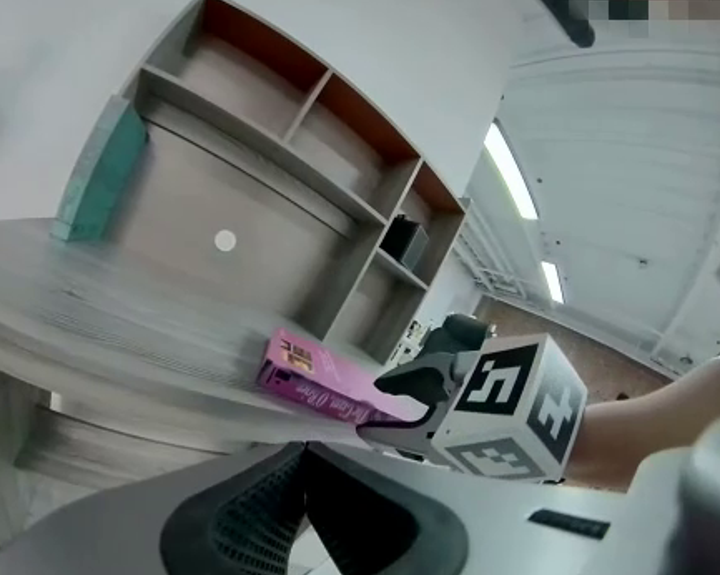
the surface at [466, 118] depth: 0.928 m
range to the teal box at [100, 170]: 0.266 m
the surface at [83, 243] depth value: 0.276 m
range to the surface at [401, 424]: 0.222 m
